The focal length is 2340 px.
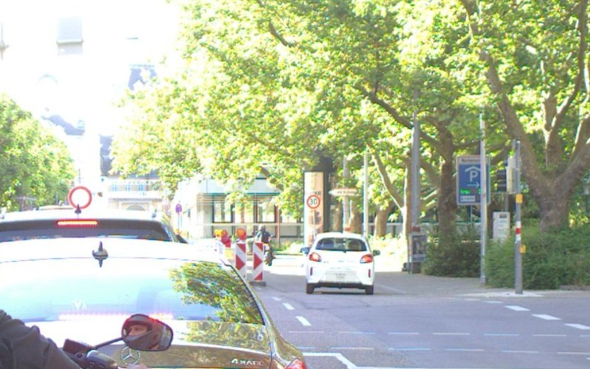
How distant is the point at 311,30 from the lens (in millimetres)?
72499

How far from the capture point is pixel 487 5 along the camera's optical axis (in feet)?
182

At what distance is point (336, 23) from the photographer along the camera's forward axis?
232 feet

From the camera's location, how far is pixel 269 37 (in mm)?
77269

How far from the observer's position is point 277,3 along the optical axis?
76.9 metres

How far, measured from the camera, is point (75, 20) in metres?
51.9

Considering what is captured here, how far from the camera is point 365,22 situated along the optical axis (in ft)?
234

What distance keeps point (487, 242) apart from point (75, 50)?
23373 mm

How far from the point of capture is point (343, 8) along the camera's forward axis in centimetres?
8021

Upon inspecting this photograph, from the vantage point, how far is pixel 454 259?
71.7 m

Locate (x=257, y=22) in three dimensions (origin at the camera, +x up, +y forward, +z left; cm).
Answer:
(526, 7679, 123)

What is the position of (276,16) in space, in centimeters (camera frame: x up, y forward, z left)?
(543, 7658, 60)

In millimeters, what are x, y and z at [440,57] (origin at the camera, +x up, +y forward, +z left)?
(3173, 59446, -3665)
